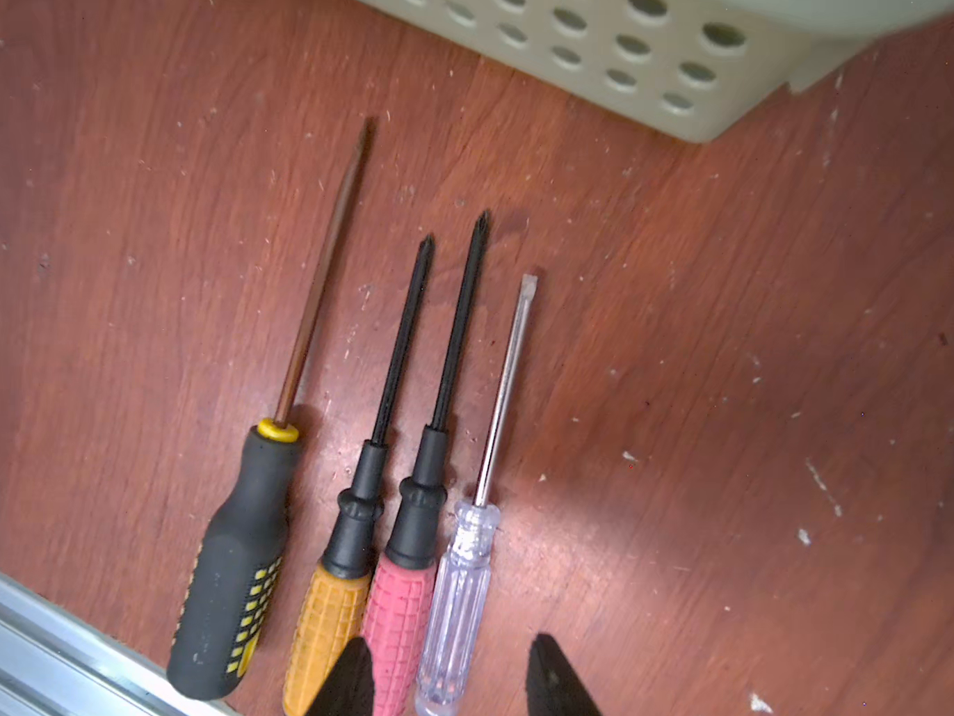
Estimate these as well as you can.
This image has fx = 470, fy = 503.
Input: Is the aluminium rail located at (26, 640) still farther away than 20 centimetres along the line the tool tip is pointing?
Output: no
Input: How far forward of the tool tip is the black-and-yellow screwdriver located at (231, 574), along the tool axis?
Output: 5.2 centimetres
Input: The black-and-yellow screwdriver located at (231, 574), left of the hand or right of it?
Output: left
